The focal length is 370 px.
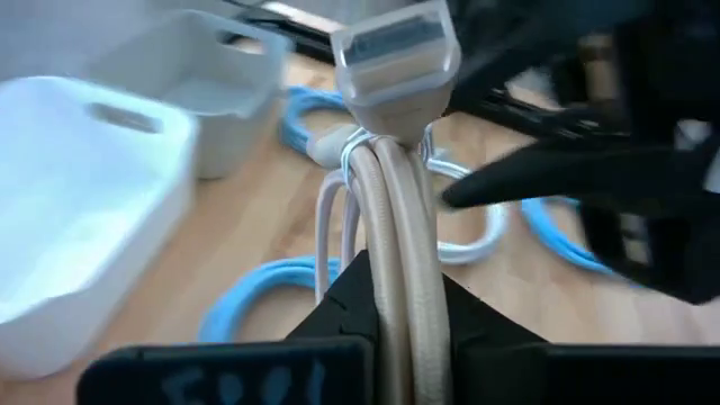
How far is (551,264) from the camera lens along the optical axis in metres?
0.381

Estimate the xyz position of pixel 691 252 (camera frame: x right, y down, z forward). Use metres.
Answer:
(0.130, 0.018, 0.143)

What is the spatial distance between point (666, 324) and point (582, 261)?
0.313 ft

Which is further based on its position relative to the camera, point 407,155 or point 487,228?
point 487,228

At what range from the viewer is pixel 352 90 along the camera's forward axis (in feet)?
0.255

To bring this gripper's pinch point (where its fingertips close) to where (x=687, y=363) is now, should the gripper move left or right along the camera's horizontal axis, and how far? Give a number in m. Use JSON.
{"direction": "right", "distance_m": 0.021}

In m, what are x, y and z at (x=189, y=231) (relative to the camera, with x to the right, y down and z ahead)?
(-0.147, 0.020, 0.309)

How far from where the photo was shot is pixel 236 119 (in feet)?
1.040

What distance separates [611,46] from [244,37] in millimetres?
416

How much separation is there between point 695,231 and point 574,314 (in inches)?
9.01

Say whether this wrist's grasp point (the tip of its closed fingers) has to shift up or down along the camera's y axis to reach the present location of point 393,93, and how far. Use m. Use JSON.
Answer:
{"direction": "up", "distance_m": 0.043}

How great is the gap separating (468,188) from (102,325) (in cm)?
24.9

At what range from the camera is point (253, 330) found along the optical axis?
0.263 metres

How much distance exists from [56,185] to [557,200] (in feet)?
1.712

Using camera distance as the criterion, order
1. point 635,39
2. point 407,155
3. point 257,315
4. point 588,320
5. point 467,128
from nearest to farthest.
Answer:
point 407,155 → point 635,39 → point 257,315 → point 588,320 → point 467,128

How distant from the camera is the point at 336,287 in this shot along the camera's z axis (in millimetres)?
82

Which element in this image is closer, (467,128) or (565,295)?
(565,295)

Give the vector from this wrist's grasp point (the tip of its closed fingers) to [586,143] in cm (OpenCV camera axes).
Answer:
(7.0, -4.2, 1.9)

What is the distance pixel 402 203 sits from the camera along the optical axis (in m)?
0.077

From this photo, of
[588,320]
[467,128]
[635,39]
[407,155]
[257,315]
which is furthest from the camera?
[467,128]

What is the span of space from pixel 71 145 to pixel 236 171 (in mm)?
134

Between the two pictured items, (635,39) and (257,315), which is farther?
(257,315)

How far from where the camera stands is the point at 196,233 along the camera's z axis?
0.308m

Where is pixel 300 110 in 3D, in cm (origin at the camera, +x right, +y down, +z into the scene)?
(-7.6, -12.0, 44.9)

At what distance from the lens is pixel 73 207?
289 mm

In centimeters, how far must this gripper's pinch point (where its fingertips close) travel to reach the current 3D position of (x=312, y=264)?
19.6

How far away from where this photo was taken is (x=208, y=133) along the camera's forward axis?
0.304 m
